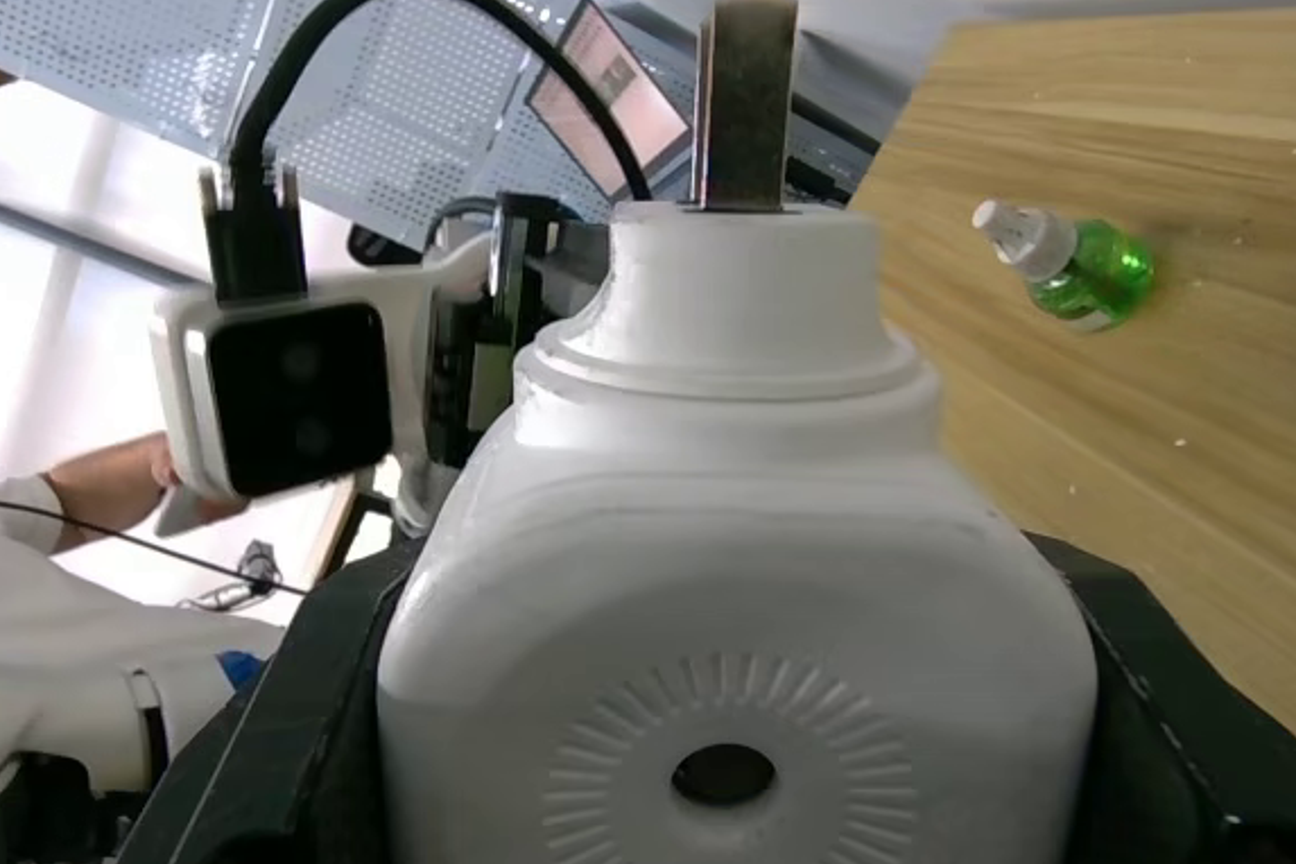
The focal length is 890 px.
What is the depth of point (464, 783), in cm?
6.8
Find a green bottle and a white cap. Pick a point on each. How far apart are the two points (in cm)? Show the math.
Green bottle: pixel (1086, 272), depth ≈ 40.4 cm
White cap: pixel (1032, 238), depth ≈ 39.7 cm
Difference in the image plane ≈ 3.2 cm
Depth difference = 40.4 - 39.7 = 0.7 cm
Straight-line distance = √(difference in the image plane² + depth difference²) = √(3.2² + 0.7²) = 3.3 cm
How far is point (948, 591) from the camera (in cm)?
6.6
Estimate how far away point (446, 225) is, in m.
0.253
